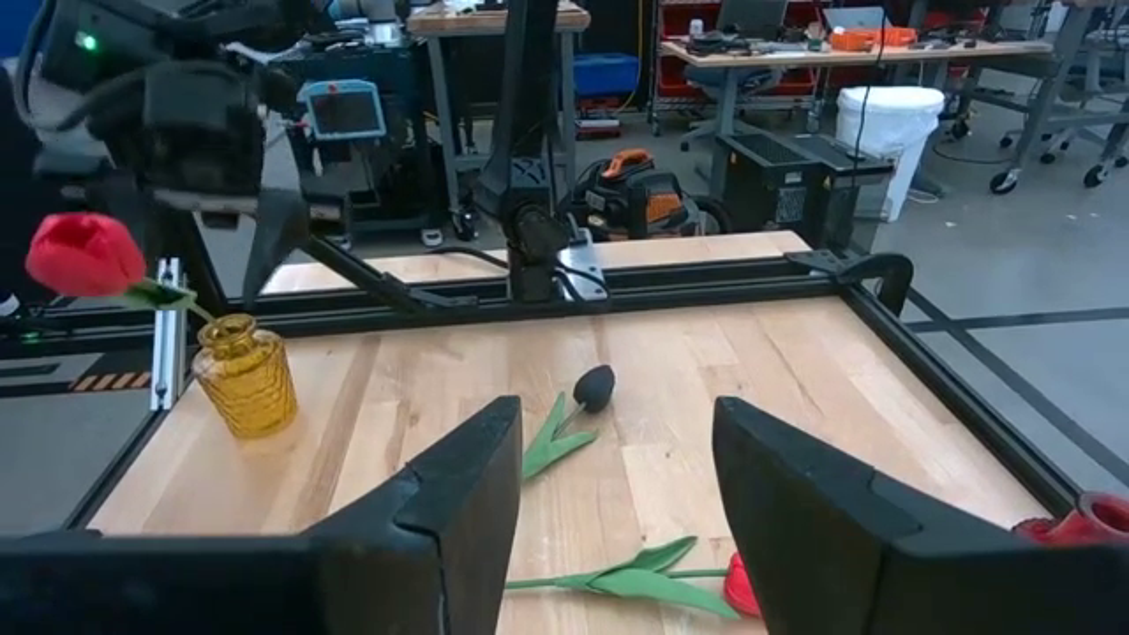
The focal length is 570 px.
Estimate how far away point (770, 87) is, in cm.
367.0
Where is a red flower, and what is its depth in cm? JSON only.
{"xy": [80, 256], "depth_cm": 31.8}
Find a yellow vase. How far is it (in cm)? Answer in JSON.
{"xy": [244, 374], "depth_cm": 48.0}
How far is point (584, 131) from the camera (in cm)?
422.1
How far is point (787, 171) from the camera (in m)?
2.11
